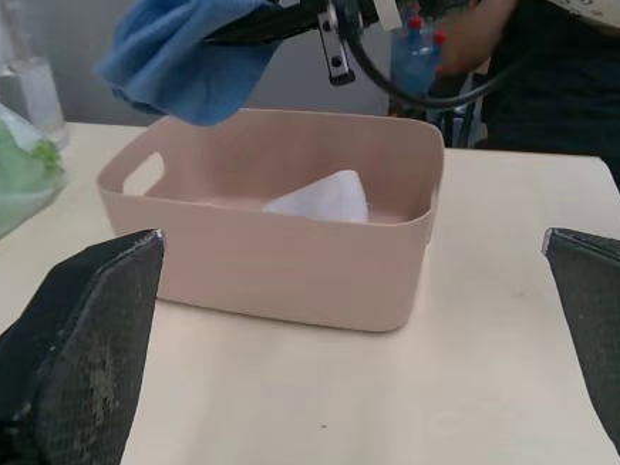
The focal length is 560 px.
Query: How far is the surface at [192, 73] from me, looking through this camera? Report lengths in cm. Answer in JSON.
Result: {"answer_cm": 29.8}
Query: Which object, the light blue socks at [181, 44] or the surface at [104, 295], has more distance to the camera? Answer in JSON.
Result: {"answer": "light blue socks at [181, 44]"}
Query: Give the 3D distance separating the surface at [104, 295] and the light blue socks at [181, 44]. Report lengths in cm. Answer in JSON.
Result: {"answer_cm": 22.6}
